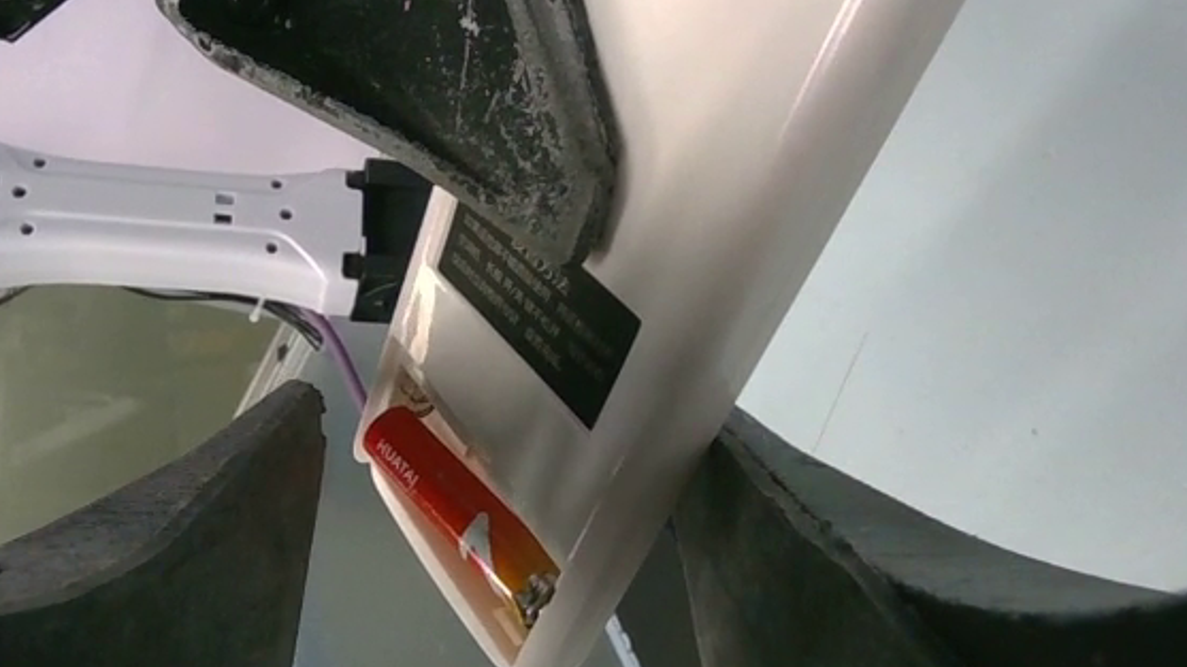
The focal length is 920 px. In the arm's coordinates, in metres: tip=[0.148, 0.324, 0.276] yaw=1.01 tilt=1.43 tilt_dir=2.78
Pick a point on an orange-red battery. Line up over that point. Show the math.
Orange-red battery: at (465, 510)
Where the gripper would land: (492, 394)
Gap right in the image ≈ 0.002 m
Gap up in the image ≈ -0.020 m
Image right, in the arm's axes = (cos(yaw), sin(yaw)) = (cos(1.01), sin(1.01)) = (0.532, 0.847)
Image up, in the arm's axes = (-sin(yaw), cos(yaw)) = (-0.847, 0.532)
Move = gap right × image right + gap up × image up = 0.002 × (0.532, 0.847) + (-0.020) × (-0.847, 0.532) = (0.018, -0.009) m
New position = tip + move = (0.148, 0.324) + (0.018, -0.009) = (0.166, 0.315) m
Distance to move = √(0.018² + (-0.009)²) = 0.02012 m
Already lined up (within 0.02 m)? 0.02012 ≥ 0.02, so no
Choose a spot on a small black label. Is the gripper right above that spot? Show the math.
Small black label: at (553, 312)
Where the gripper would land: (492, 394)
Gap right in the image ≈ 0.036 m
Gap up in the image ≈ -0.002 m
Image right, in the arm's axes = (cos(yaw), sin(yaw)) = (cos(1.01), sin(1.01)) = (0.532, 0.847)
Image up, in the arm's axes = (-sin(yaw), cos(yaw)) = (-0.847, 0.532)
Move = gap right × image right + gap up × image up = 0.036 × (0.532, 0.847) + (-0.002) × (-0.847, 0.532) = (0.021, 0.029) m
New position = tip + move = (0.148, 0.324) + (0.021, 0.029) = (0.169, 0.353) m
Distance to move = √(0.021² + 0.029²) = 0.036 m
Lined up (within 0.02 m)? 0.036 ≥ 0.02, so no
